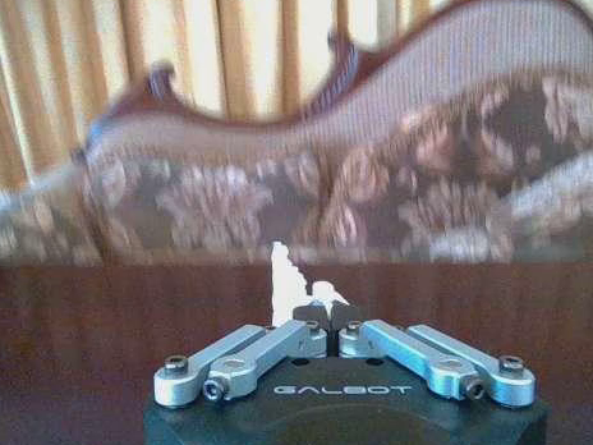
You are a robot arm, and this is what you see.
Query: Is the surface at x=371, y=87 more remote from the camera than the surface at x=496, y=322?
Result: yes
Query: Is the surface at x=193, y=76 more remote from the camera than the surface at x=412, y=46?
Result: yes
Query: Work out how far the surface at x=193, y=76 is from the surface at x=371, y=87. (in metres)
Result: 0.89
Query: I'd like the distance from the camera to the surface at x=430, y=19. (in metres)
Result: 1.47
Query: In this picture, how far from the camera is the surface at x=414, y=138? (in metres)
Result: 1.33
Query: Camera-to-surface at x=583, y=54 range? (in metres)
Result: 1.42
